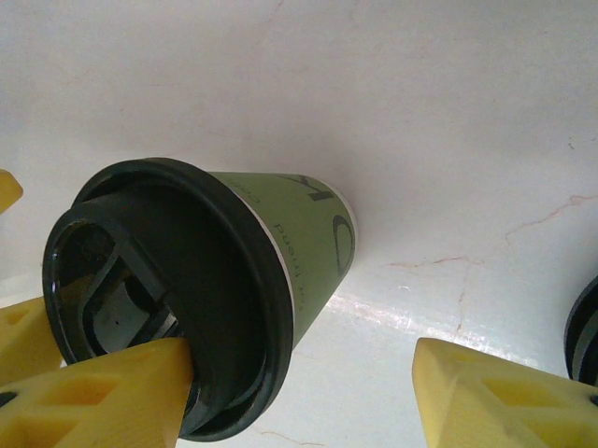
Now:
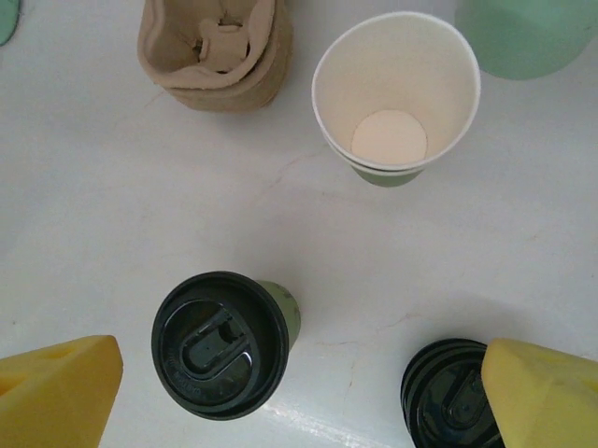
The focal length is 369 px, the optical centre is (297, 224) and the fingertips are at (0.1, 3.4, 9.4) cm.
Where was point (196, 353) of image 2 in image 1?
[102, 329]
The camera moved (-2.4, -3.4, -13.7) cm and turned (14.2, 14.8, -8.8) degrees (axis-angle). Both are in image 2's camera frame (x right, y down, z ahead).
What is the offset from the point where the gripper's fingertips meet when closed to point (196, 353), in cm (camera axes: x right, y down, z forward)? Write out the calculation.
Match in image 1: (102, 329)
Lens distortion: small
With the camera's turn undone = (102, 329) rotated by (-14.2, -14.8, 8.8) degrees = (-107, 423)
Disparity in x = -107 - 196 = -303 px
Pixels from centre = -107 - 297 = -404 px
Depth = (focal length × move right - pixels from centre × move ahead) / disparity = (369 × (-2.4) - (-404) × (-13.7)) / (-303) = (-885.6 - 5534.8) / (-303) = -6420.4 / (-303) = 21.2 cm
Right of the camera = (x - centre x) × depth / focal length = (196 - 297) × 21.2 / 369 = -5.8 cm
Down from the camera = (y - centre y) × depth / focal length = (353 - 224) × 21.2 / 369 = 7.4 cm
Offset = (right, down, depth) - fingertips = (-5.8, 7.4, 21.2) - (0.1, 3.4, 9.4) = (-5.9, 4.0, 11.8) cm
Would closing now pinch that exact spot? no
